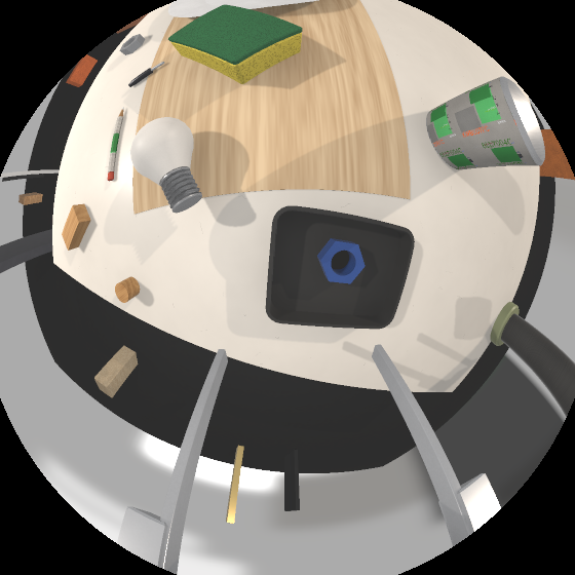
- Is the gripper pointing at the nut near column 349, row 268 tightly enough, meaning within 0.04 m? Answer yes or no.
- no
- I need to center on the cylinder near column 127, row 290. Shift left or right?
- left
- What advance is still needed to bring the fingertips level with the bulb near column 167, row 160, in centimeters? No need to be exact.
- 4 cm
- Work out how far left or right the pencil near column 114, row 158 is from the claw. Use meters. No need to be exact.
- left: 0.19 m
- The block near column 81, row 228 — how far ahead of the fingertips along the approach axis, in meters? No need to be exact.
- 0.07 m
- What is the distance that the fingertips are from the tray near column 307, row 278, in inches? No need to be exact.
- 3 in
